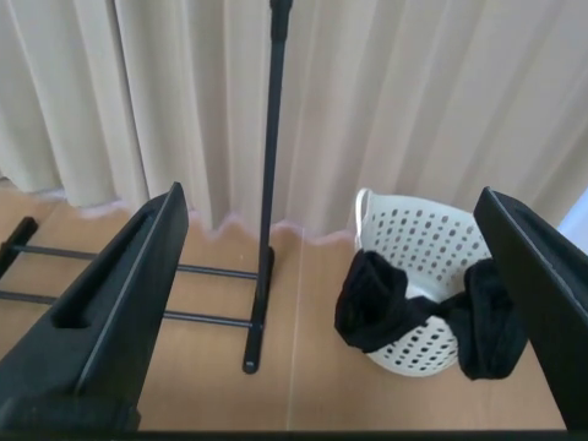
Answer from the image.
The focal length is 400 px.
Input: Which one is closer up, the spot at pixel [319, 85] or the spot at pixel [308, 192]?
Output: The spot at pixel [319, 85]
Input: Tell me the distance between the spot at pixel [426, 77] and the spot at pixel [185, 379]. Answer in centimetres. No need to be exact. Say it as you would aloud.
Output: Ninety-one centimetres
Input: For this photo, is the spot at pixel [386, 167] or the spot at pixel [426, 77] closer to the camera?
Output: The spot at pixel [426, 77]
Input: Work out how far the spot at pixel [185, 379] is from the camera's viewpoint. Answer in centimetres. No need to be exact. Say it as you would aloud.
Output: Ninety-six centimetres
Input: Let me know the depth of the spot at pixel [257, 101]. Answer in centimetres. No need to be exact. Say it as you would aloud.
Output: Ninety-nine centimetres
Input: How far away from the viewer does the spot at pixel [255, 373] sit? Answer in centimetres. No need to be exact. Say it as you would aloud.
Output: Ninety-nine centimetres
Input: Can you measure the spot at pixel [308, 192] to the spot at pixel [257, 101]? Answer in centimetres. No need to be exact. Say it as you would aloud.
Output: Thirty-five centimetres
